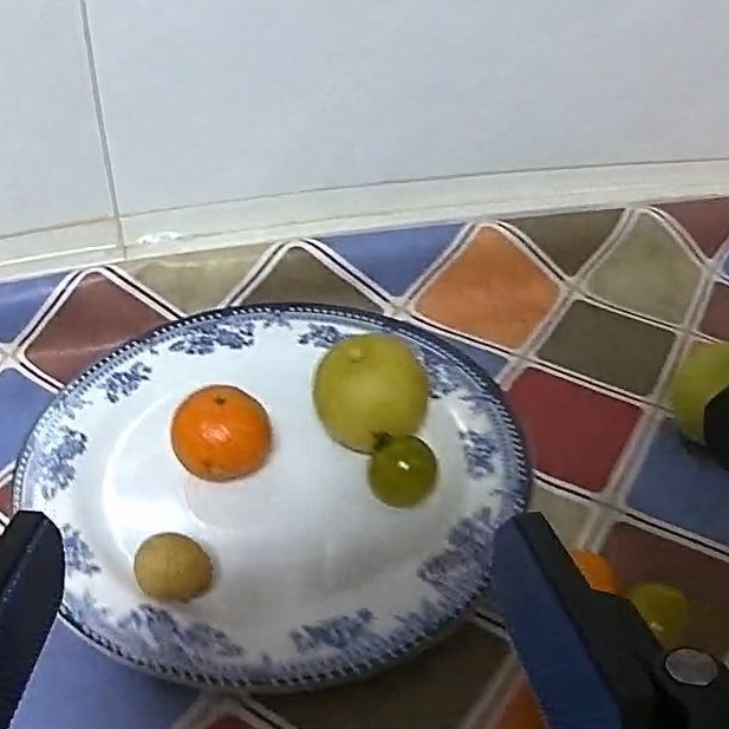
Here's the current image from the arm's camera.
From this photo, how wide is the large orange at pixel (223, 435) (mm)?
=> Looks like 41mm.
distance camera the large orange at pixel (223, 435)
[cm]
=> Maybe 29.1cm.
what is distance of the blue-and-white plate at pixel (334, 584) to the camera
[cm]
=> It's 25.6cm away.
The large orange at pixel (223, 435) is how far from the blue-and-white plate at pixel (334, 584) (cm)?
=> Estimated: 7.5cm.
